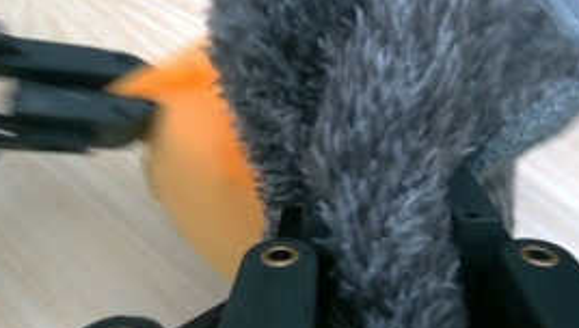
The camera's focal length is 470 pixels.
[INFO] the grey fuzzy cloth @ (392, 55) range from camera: 8 centimetres
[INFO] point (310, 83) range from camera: 8 centimetres
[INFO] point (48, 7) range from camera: 32 centimetres
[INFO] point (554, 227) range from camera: 24 centimetres
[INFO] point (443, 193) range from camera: 8 centimetres
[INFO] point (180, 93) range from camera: 14 centimetres
